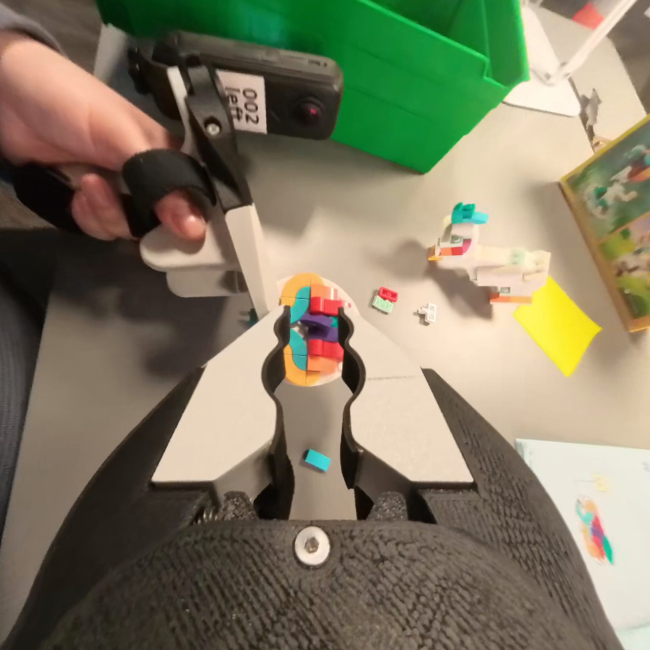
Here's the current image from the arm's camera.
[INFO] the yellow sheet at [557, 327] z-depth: 0.305m
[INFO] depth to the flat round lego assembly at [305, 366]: 0.162m
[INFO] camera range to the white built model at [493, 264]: 0.258m
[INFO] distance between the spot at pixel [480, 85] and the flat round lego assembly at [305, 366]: 0.239m
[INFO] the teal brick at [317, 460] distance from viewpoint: 0.191m
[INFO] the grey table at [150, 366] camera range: 0.182m
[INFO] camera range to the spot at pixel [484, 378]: 0.258m
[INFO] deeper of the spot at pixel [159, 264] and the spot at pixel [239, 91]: the spot at pixel [239, 91]
